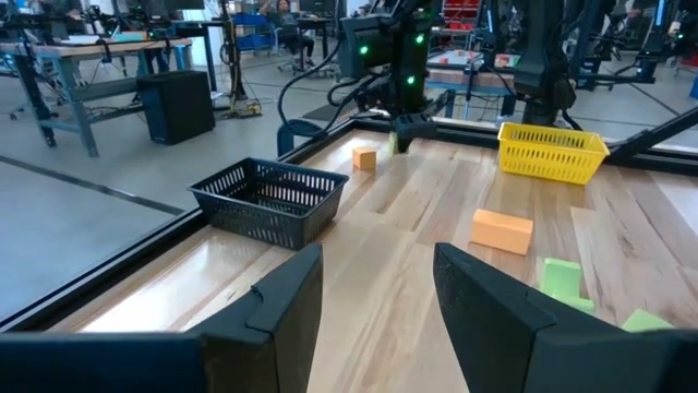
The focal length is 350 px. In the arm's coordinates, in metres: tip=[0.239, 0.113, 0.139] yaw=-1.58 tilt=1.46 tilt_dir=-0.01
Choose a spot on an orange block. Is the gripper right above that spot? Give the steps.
Orange block: at (503, 230)
Going straight down, the gripper lands: below the picture
Error right in the picture ~ 0.154 m
Error up in the picture ~ 0.236 m
Picture right, in the arm's axes = (cos(yaw), sin(yaw)) = (cos(-1.58), sin(-1.58)) = (-0.009, -1.000)
Picture up, in the arm's axes = (-sin(yaw), cos(yaw)) = (1.000, -0.009)
Move = error right * picture right + error up * picture up = 0.154 * (-0.009, -1.000) + 0.236 * (1.000, -0.009) = (0.235, -0.156) m
Target = tip + move = (0.239, 0.113) + (0.235, -0.156) = (0.474, -0.043) m
Length of the move = sqrt(0.235**2 + (-0.156)**2) = 0.282 m
Lined up (within 0.02 m)? 0.282 >= 0.02, so no
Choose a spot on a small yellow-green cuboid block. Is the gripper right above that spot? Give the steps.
Small yellow-green cuboid block: at (561, 283)
Going straight down, the gripper lands: below the picture
Error right in the picture ~ 0.179 m
Error up in the picture ~ 0.159 m
Picture right, in the arm's axes = (cos(yaw), sin(yaw)) = (cos(-1.58), sin(-1.58)) = (-0.009, -1.000)
Picture up, in the arm's axes = (-sin(yaw), cos(yaw)) = (1.000, -0.009)
Move = error right * picture right + error up * picture up = 0.179 * (-0.009, -1.000) + 0.159 * (1.000, -0.009) = (0.157, -0.180) m
Target = tip + move = (0.239, 0.113) + (0.157, -0.180) = (0.396, -0.067) m
Length of the move = sqrt(0.157**2 + (-0.180)**2) = 0.239 m
Lined up (within 0.02 m)? 0.239 >= 0.02, so no
